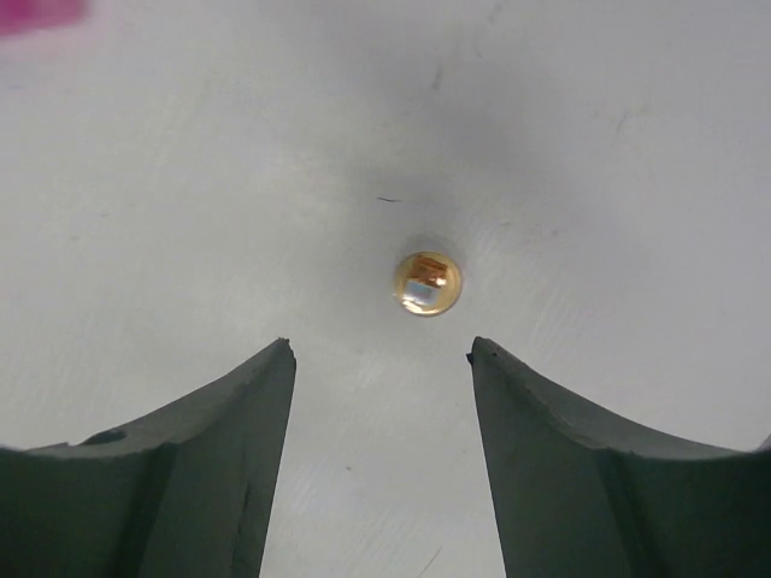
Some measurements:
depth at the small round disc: 0.26 meters
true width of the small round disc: 0.04 meters
